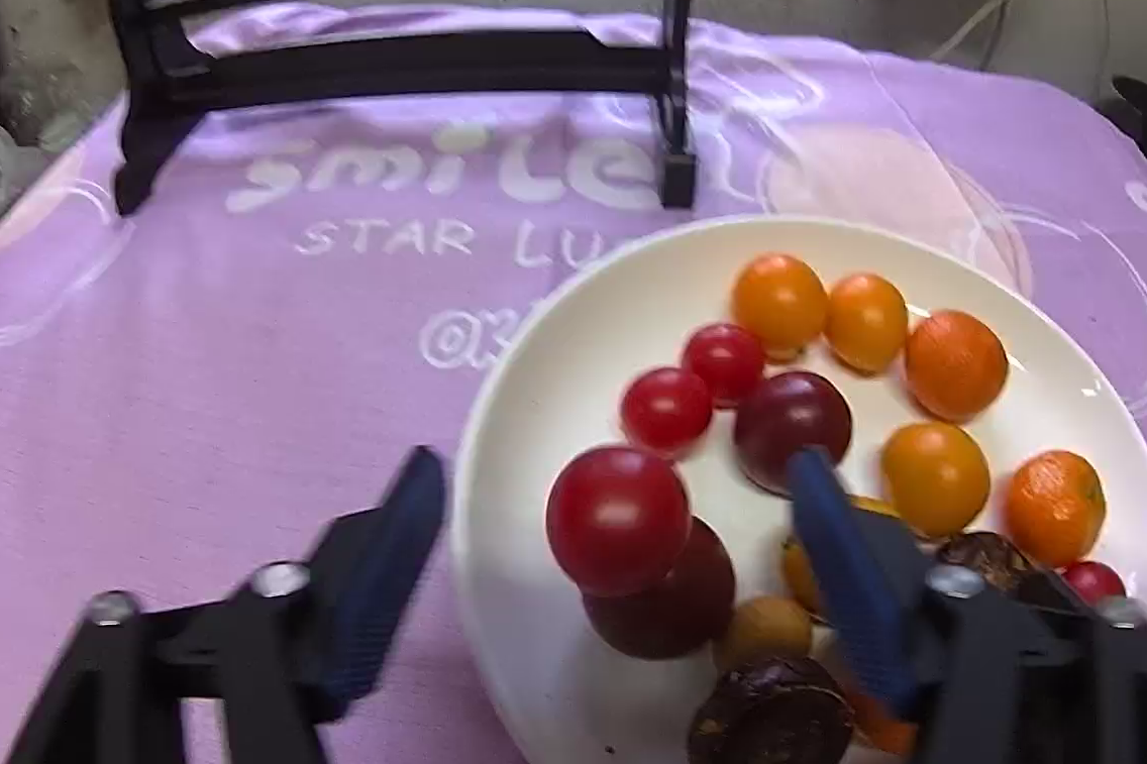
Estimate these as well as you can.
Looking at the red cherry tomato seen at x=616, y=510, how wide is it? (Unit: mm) It measures about 31 millimetres.
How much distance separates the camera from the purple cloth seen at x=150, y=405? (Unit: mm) I'd estimate 201 millimetres.
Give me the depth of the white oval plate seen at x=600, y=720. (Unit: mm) Roughly 136 millimetres from the viewpoint.
